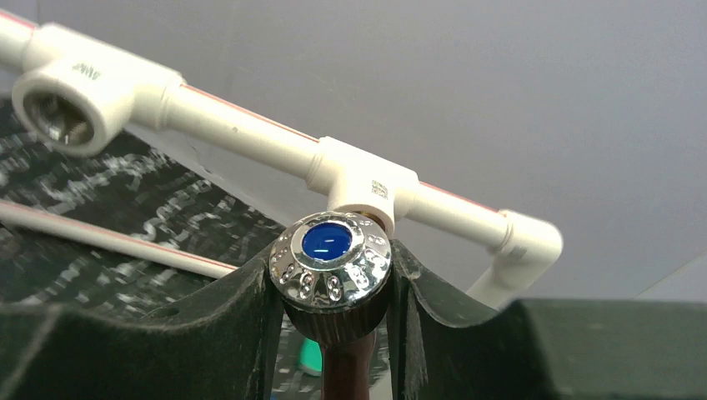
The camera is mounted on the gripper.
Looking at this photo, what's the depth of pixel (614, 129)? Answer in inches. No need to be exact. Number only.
20
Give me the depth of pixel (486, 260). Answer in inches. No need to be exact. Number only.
26
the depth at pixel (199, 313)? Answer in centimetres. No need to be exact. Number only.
7
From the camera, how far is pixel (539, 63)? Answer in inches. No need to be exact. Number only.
19
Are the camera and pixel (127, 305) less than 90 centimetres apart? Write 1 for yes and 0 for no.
1
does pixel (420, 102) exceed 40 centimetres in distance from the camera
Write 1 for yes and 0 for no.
1
